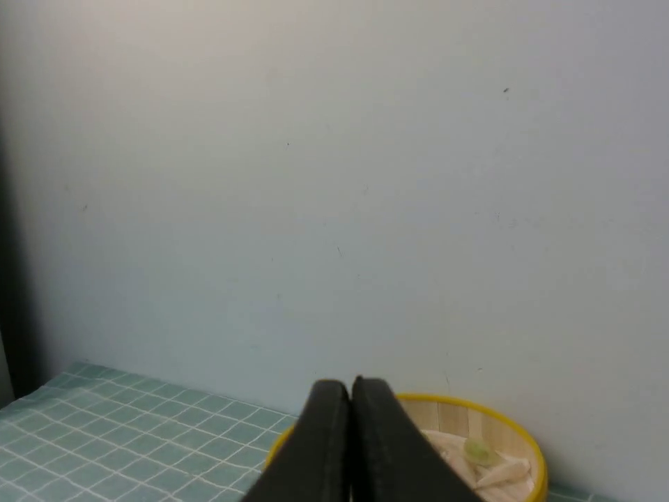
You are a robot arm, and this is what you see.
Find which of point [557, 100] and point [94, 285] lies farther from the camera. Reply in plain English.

Ranking point [557, 100] and point [94, 285] by depth, the farther comes out as point [94, 285].

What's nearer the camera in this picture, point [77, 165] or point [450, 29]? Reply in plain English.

In the comparison between point [77, 165] and point [450, 29], the closer to the camera is point [450, 29].

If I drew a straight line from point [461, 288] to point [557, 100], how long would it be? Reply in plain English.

Taking depth into account, point [461, 288] and point [557, 100] are 20.9 centimetres apart.

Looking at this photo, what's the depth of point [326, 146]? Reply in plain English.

From the viewpoint of this photo, point [326, 146] is 71.4 centimetres away.

